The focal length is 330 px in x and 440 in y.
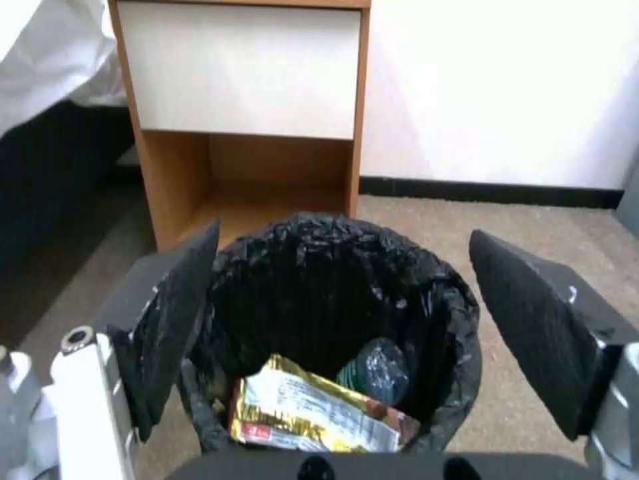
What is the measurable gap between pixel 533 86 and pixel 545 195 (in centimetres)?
27.5

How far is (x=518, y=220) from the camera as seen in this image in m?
0.972

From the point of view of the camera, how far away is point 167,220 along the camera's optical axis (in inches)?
26.22

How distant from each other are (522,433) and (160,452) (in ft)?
1.894

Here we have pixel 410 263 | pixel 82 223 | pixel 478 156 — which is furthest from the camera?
pixel 478 156

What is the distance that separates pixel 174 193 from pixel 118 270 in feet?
0.697

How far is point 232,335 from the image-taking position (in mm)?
390

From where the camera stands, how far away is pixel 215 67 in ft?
1.660

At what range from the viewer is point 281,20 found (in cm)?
47.4

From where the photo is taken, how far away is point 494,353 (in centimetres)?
63.8

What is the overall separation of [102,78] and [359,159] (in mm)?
434

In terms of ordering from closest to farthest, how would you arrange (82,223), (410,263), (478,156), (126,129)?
(410,263) → (126,129) → (82,223) → (478,156)

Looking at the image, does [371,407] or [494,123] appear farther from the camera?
[494,123]

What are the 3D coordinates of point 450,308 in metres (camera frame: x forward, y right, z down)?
(0.309, 0.126, 0.049)

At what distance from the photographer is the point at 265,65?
0.502 meters

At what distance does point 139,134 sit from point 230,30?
21.9 cm

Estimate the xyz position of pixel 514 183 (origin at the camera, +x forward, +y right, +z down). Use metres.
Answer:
(1.000, 0.610, -0.133)

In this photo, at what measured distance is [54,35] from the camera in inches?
14.41

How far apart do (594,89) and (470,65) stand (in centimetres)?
35.0

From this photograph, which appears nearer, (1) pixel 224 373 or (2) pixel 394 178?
(1) pixel 224 373

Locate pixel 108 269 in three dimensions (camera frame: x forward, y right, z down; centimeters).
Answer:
(75.3, -49.2, 5.0)

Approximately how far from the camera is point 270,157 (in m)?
0.899
